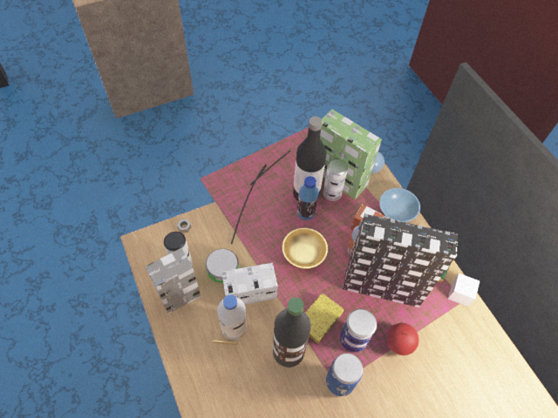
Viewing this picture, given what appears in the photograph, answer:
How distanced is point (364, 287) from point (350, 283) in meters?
0.03

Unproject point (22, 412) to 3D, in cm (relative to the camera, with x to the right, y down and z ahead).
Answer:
(-92.8, 73.6, 180.5)

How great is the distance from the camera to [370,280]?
1199 millimetres

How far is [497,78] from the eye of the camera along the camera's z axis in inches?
87.65

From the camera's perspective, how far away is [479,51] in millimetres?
2271

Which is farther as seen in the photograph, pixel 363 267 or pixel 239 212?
pixel 239 212

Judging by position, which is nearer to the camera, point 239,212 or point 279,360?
point 279,360

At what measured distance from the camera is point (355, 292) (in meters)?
1.27

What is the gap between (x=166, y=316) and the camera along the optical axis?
48.41 inches

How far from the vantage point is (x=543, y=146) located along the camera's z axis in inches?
49.56

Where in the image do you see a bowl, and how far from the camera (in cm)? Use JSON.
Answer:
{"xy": [399, 205], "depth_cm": 141.2}

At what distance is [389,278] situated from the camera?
1.16 metres

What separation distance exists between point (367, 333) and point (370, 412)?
0.612ft

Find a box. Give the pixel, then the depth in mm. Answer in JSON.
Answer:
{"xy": [173, 280], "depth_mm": 1113}

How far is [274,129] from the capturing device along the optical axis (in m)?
2.54

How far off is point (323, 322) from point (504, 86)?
1557 mm

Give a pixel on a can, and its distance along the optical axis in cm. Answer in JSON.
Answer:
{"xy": [335, 179], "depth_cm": 132.5}

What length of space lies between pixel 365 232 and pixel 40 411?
146.5cm

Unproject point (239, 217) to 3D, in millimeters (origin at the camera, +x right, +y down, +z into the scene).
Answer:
(-109, 23, 1377)
